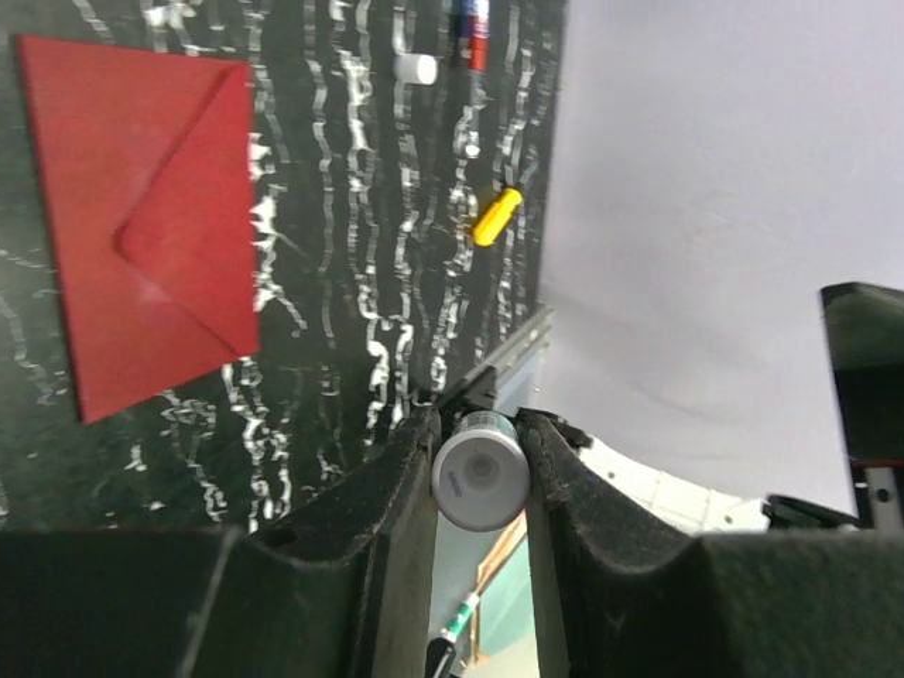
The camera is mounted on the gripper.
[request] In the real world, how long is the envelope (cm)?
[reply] 16.3
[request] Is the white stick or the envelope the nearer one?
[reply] white stick
